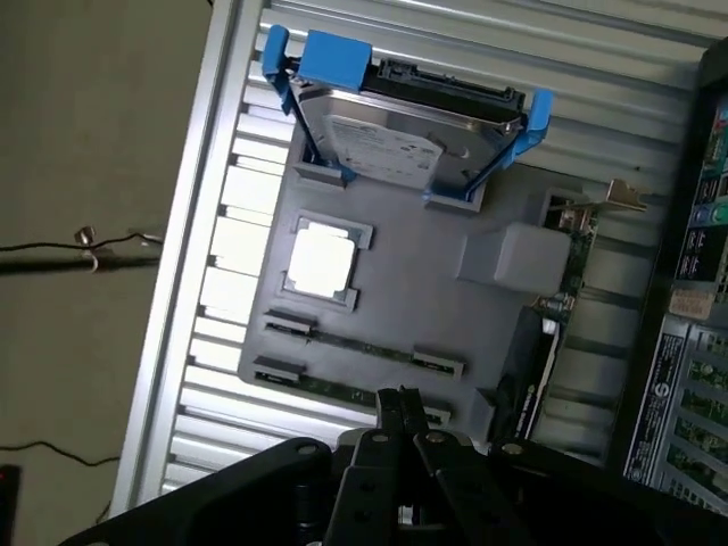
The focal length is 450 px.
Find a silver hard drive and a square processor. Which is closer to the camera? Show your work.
Silver hard drive: at (381, 141), depth: about 23.1 cm
Square processor: at (320, 256), depth: about 31.9 cm
Comparison: 23.1 < 31.9
Closer: silver hard drive
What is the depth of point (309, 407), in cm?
34.5
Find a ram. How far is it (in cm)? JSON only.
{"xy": [331, 388], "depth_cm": 32.9}
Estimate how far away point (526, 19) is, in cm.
33.0
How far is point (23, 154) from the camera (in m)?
1.232
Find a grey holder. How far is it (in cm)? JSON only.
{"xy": [421, 298], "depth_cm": 33.2}
